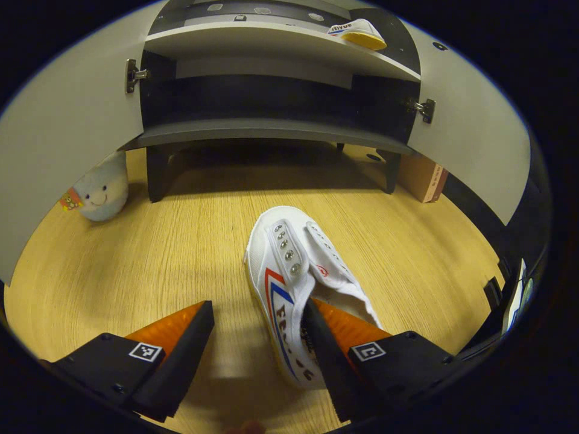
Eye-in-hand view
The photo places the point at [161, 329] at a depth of 7.9 centimetres.
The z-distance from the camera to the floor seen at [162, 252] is 18.7 centimetres.
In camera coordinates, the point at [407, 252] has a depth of 26.2 centimetres.
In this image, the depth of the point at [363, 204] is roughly 33.9 centimetres.
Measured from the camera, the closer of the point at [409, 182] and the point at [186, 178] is the point at [186, 178].
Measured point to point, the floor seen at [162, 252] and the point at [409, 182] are 54.4 centimetres apart.
